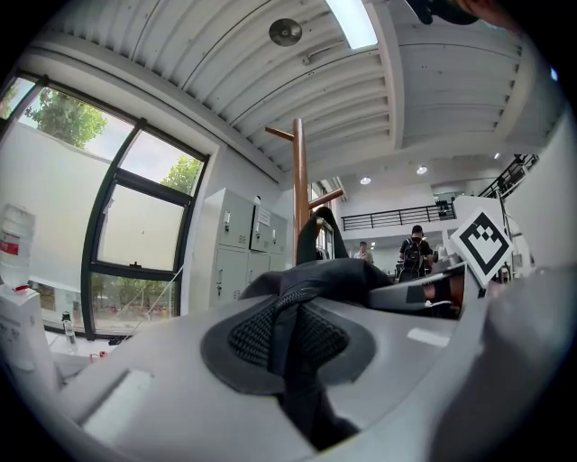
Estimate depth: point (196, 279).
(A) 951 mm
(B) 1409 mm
(A) 951 mm

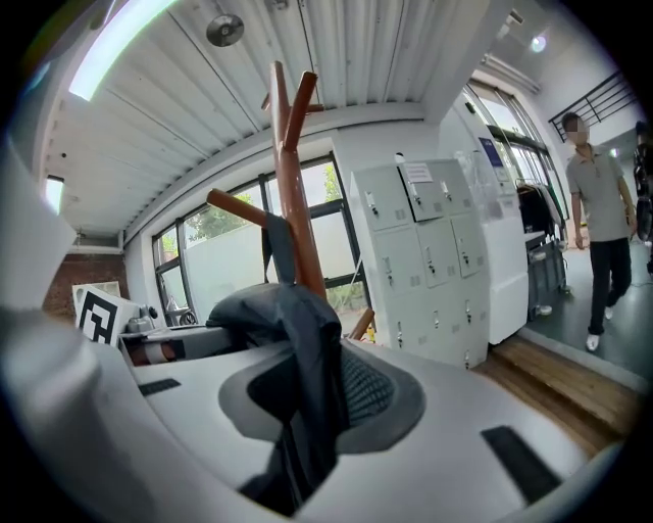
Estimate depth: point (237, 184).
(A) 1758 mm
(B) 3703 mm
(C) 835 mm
(A) 1758 mm

